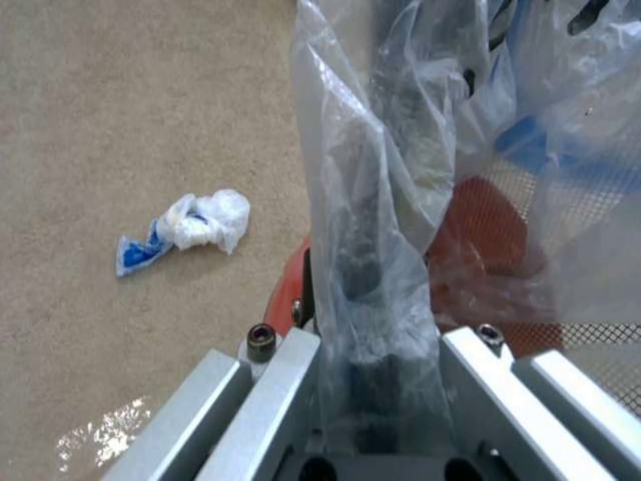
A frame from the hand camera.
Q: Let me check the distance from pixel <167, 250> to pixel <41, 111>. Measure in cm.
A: 27.1 centimeters.
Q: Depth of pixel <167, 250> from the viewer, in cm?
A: 49.3 centimeters.
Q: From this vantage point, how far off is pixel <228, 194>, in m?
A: 0.527 meters.
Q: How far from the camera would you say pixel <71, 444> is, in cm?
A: 38.1 centimeters.
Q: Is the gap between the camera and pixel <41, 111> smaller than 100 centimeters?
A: Yes.
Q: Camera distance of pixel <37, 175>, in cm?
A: 48.0 centimeters.
